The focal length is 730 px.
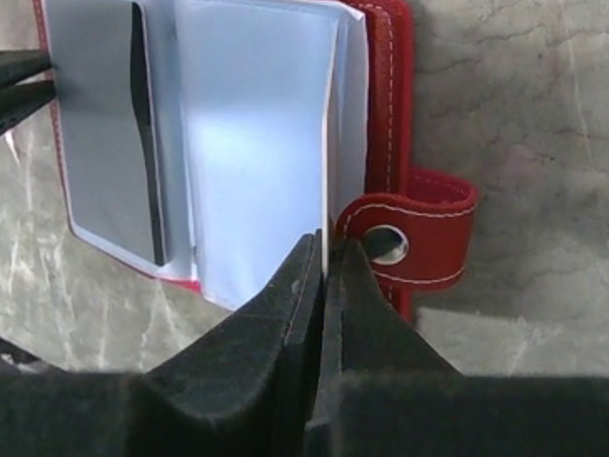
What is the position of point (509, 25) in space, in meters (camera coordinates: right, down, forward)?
(0.043, -0.042, 0.145)

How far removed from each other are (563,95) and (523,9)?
2.0 centimetres

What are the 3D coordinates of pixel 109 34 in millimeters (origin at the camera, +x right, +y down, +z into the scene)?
(-59, -59, 219)

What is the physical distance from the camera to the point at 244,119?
0.645ft

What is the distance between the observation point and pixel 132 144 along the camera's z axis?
0.23 m

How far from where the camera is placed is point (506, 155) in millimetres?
158

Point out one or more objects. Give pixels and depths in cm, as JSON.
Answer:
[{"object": "snap strap", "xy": [422, 231], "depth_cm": 15.8}, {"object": "pale sleeves", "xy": [257, 130], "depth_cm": 19.5}]

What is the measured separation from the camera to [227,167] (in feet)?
0.69

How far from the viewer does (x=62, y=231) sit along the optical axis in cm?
30.8

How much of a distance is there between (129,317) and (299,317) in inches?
8.23

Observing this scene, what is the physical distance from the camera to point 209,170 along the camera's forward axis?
214 millimetres

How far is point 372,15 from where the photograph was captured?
0.16 m

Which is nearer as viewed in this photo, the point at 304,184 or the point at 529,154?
the point at 529,154

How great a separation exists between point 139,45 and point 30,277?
169 mm

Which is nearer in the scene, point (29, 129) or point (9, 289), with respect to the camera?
point (29, 129)

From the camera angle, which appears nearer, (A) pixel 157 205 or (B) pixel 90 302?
(A) pixel 157 205

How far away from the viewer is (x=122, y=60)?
0.22 meters
